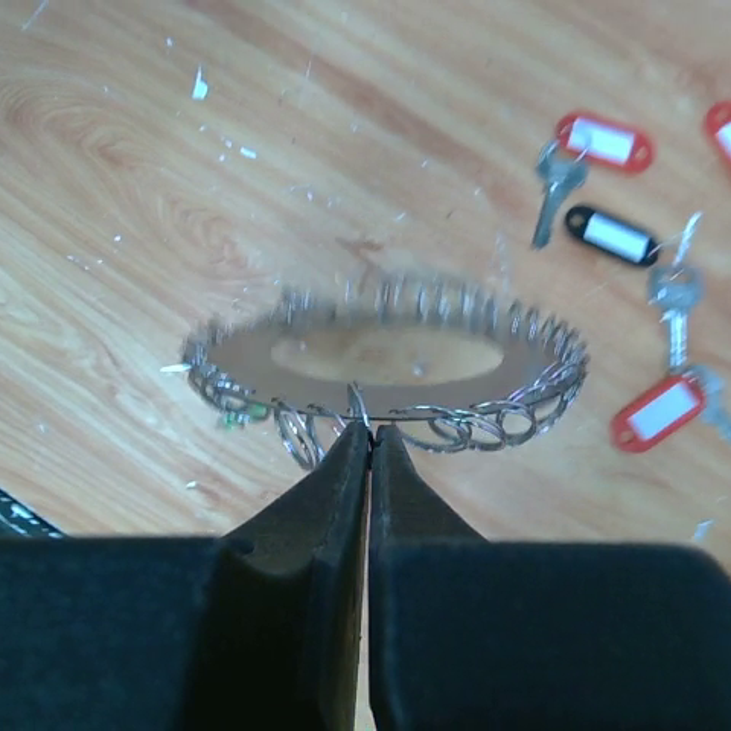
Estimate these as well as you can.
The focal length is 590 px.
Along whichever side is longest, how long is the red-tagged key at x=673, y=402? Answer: The estimate for the length of the red-tagged key at x=673, y=402 is 4.9 cm.
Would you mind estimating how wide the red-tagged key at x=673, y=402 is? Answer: For the red-tagged key at x=673, y=402, the width is 2.3 cm.
